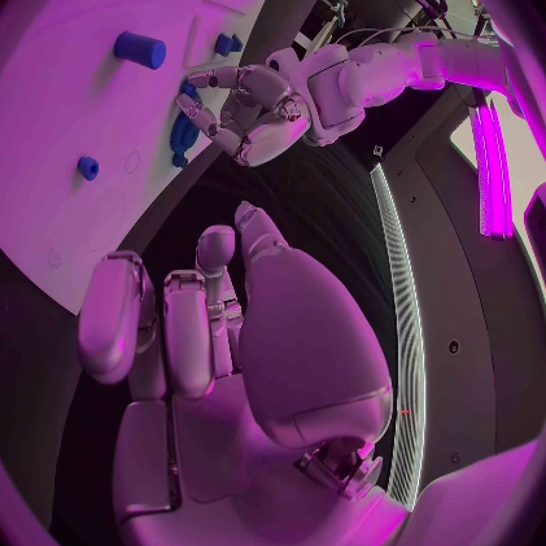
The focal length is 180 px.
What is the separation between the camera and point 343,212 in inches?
60.05

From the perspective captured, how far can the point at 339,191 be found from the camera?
5.332ft

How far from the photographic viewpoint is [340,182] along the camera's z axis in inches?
68.10

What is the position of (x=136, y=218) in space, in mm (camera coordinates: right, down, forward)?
(-203, -65, 207)

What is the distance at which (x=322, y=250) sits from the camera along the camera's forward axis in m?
1.160

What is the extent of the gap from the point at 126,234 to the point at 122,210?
42 mm

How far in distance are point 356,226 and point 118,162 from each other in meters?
1.796

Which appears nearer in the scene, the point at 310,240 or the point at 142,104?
the point at 142,104

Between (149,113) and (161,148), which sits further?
(161,148)

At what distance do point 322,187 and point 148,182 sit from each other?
1475 mm

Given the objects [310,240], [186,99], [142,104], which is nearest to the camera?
[142,104]

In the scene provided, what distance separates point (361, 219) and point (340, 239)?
613mm

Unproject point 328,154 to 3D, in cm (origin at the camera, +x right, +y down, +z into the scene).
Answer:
(67.0, -110.6, 182.1)

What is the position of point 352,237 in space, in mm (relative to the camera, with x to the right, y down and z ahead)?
(715, -249, 1475)

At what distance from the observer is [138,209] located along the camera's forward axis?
20.0 centimetres

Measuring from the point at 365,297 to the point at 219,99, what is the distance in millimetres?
1426

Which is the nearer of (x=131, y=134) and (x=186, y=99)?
(x=131, y=134)

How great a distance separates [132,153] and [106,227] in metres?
0.078

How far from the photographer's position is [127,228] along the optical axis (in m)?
0.194

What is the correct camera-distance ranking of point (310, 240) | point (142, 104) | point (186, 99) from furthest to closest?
1. point (310, 240)
2. point (186, 99)
3. point (142, 104)

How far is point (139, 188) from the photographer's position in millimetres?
181

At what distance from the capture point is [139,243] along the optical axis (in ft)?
0.870

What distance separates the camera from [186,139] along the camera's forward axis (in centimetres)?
20.7
